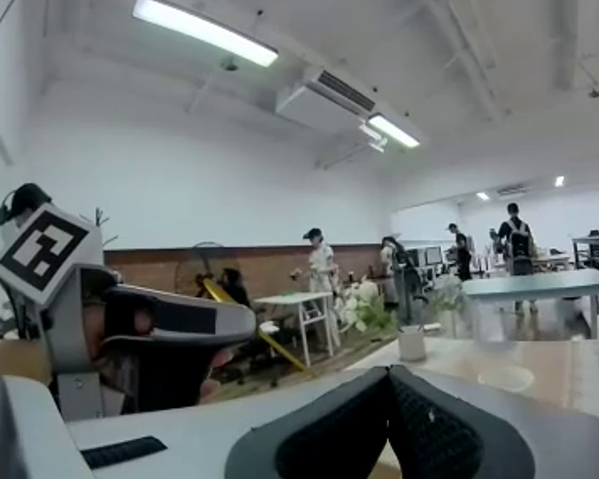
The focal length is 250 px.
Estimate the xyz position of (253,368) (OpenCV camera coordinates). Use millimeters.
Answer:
(-563, 1390, 2704)

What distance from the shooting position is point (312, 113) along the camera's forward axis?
2.816 meters

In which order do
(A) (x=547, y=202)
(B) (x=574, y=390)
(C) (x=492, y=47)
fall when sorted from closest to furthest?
(B) (x=574, y=390), (C) (x=492, y=47), (A) (x=547, y=202)

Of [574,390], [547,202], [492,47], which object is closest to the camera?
[574,390]

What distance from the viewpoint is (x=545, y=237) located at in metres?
2.821

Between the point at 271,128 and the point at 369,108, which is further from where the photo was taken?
the point at 271,128

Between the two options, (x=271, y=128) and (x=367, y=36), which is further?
(x=271, y=128)

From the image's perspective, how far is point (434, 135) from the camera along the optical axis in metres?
3.922

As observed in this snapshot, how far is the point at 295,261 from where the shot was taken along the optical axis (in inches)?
145.62

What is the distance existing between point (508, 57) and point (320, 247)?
345.8 centimetres

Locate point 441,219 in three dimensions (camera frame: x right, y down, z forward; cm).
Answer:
(261.0, -40.5, 421.4)

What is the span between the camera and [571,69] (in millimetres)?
1641

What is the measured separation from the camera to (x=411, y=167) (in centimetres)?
431.5

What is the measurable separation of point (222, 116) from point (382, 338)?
361.1 cm

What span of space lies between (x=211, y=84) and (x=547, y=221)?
518.2 centimetres

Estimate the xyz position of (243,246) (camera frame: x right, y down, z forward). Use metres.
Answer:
(-0.710, 0.082, 3.328)

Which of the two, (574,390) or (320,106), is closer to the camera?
(574,390)

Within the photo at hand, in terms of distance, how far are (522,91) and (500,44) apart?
1.096 metres

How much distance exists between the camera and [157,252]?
281.4 centimetres

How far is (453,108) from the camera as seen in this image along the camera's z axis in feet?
10.409

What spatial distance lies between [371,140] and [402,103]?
2.427 ft

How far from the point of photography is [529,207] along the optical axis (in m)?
3.074

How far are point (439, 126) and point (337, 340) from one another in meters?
3.793
